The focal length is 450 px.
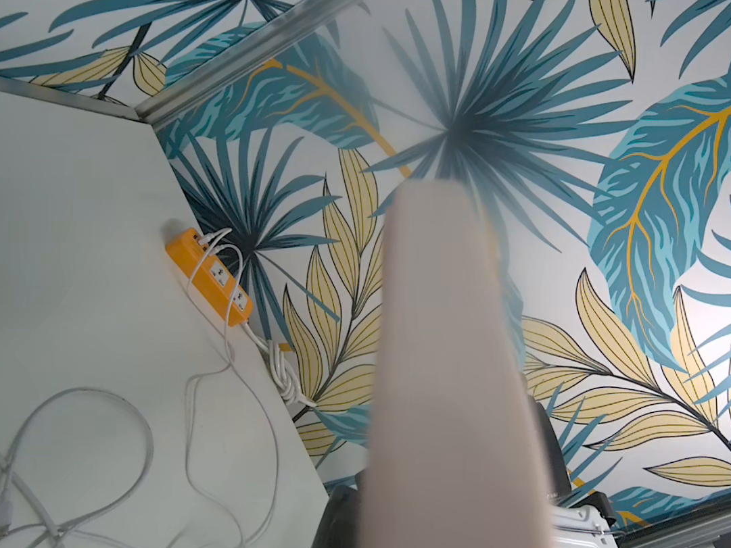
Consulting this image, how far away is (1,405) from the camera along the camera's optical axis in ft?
1.456

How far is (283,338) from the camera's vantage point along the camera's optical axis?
883mm

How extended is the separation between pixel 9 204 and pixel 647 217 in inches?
33.25

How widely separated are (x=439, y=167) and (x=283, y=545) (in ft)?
1.967

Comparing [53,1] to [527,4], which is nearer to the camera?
[53,1]

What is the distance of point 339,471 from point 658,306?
0.652 m

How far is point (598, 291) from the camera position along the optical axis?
28.43 inches

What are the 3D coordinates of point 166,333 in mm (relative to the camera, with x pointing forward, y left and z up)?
(655, 266, -76)

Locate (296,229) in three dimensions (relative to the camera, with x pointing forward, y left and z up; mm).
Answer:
(840, 118, 75)

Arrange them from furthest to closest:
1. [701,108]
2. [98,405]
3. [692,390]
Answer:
[692,390] → [701,108] → [98,405]

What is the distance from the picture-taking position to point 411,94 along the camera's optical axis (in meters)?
0.755

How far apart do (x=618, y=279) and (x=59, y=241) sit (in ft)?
2.567

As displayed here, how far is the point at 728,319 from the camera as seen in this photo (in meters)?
0.679

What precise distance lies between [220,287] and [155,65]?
1.095ft

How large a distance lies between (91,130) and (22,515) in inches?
18.71

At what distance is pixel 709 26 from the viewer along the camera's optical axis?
62.8cm

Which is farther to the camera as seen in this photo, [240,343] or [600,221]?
[240,343]

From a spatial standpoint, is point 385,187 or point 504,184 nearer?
point 504,184

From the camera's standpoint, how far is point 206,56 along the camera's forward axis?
30.98 inches

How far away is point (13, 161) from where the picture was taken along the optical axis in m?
0.561

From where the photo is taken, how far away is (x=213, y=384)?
0.693 m

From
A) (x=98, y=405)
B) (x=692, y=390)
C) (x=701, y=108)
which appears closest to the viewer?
(x=98, y=405)

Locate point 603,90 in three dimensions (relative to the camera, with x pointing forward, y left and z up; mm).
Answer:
(678, -377, 271)
